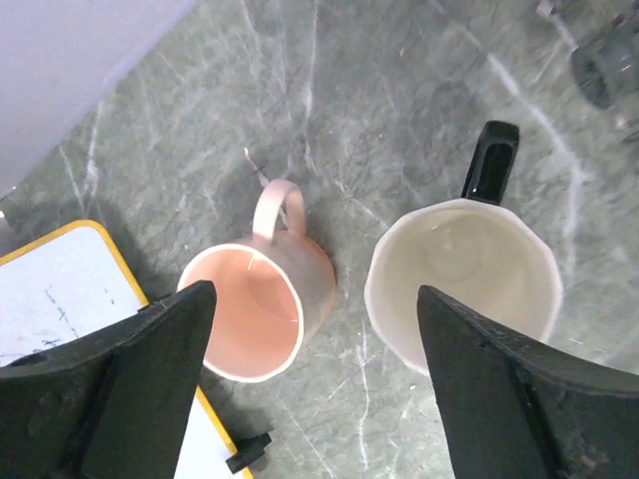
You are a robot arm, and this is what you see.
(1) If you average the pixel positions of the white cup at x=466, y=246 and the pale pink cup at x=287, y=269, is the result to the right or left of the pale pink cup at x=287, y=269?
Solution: Right.
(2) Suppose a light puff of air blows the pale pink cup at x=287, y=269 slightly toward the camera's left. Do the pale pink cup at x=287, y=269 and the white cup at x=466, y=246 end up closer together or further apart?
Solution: Further apart.
